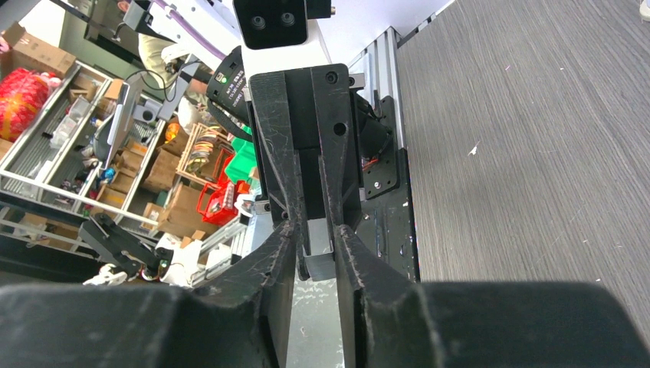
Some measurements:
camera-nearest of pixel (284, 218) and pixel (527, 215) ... Pixel (284, 218)
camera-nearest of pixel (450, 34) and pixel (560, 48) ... Pixel (560, 48)
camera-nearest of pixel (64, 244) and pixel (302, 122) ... Pixel (302, 122)
